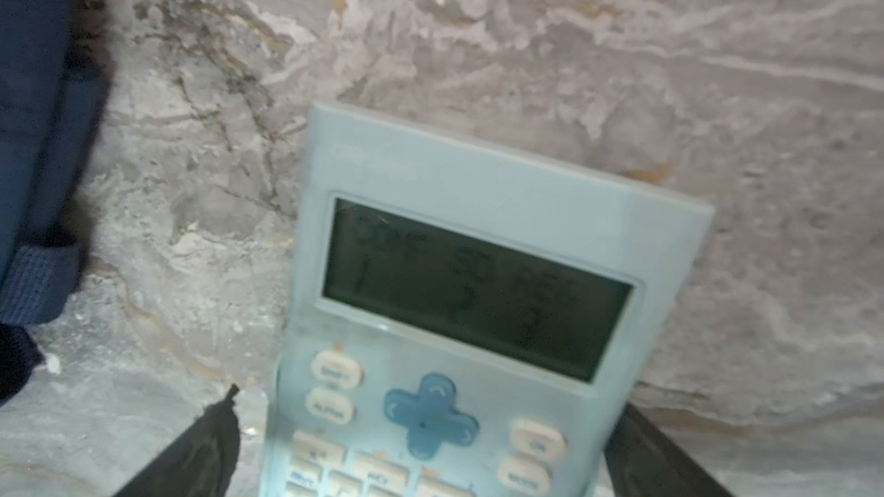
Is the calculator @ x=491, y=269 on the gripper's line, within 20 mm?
nope
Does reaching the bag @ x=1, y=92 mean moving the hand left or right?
left
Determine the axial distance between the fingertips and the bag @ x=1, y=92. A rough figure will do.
2 cm
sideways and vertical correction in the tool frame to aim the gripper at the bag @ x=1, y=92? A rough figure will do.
left: 9 cm, up: 7 cm
